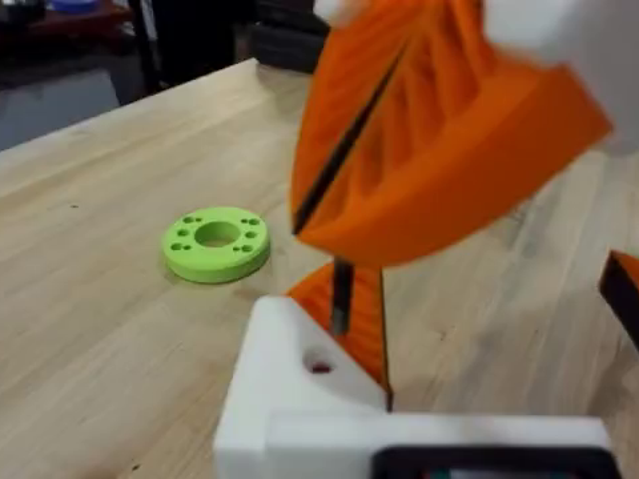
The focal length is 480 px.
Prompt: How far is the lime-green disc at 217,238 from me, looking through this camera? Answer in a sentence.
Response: I'd estimate 0.443 m.

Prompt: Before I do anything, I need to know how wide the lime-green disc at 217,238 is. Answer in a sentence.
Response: I'd say 0.087 m.

